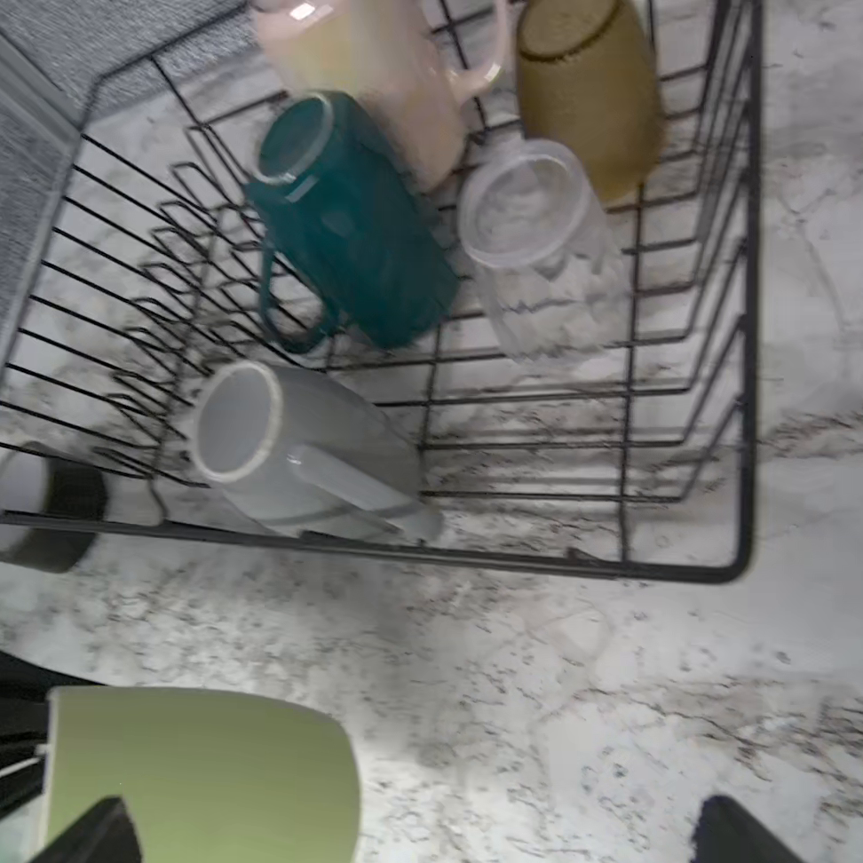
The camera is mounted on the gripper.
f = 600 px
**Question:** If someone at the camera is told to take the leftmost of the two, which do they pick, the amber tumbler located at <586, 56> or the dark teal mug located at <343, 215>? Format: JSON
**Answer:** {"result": "the dark teal mug"}

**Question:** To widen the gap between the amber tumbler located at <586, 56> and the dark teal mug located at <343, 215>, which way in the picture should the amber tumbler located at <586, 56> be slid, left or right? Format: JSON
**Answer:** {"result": "right"}

